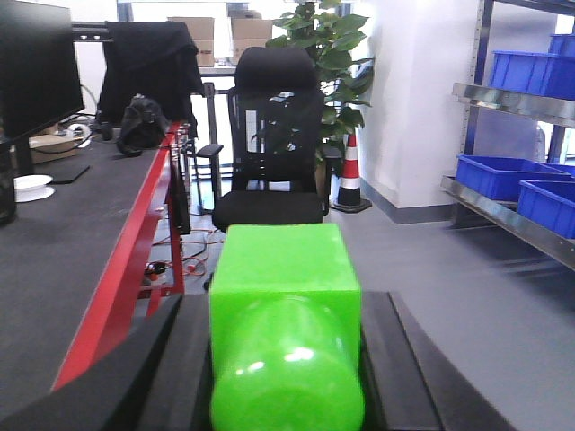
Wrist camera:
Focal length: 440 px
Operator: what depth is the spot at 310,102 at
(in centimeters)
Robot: Around 217.1 cm.
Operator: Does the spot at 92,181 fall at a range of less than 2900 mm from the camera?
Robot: Yes
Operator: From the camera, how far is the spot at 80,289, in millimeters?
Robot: That's 704 mm.
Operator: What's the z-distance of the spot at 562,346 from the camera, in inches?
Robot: The depth is 66.8 in.
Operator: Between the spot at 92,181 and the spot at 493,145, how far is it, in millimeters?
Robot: Straight line: 2260 mm.
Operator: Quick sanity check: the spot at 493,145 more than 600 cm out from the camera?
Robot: No
